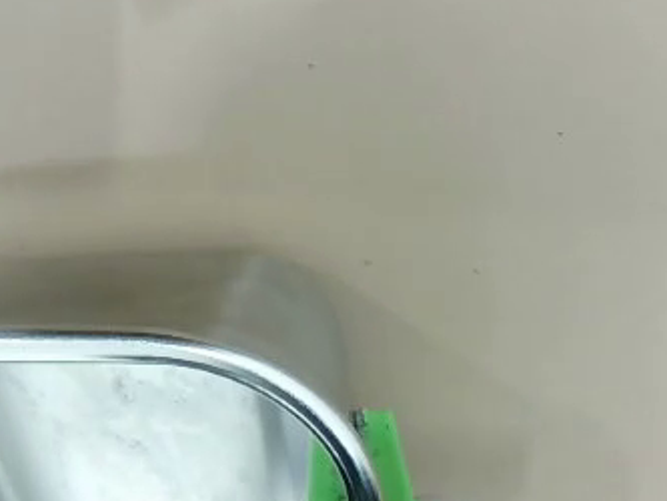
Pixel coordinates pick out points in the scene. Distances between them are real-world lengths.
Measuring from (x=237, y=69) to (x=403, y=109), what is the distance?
1.24 inches

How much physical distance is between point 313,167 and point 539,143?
0.043 m

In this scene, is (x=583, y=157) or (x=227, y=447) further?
(x=227, y=447)

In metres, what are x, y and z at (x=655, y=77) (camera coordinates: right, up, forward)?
(0.060, 0.034, 0.126)

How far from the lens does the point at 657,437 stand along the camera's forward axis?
0.523ft

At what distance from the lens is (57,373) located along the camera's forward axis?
0.518 ft

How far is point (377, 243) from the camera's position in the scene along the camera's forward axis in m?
0.144

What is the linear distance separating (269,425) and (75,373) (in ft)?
0.151

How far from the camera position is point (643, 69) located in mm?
125

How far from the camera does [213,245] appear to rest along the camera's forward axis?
0.147 m

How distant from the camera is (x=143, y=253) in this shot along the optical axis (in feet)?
0.487

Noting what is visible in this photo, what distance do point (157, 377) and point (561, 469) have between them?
0.321 ft

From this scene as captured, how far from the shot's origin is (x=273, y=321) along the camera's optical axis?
0.132 m

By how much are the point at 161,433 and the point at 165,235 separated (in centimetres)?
4.8

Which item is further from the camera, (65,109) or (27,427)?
(27,427)

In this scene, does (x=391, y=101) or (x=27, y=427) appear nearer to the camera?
(x=391, y=101)

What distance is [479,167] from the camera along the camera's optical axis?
136mm

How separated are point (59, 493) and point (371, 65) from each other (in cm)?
13.0

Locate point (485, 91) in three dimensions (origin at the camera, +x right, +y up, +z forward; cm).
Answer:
(2.8, 2.9, 13.0)

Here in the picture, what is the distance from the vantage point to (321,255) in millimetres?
146

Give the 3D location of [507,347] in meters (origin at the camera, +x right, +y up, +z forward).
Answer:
(0.037, -0.021, 0.152)
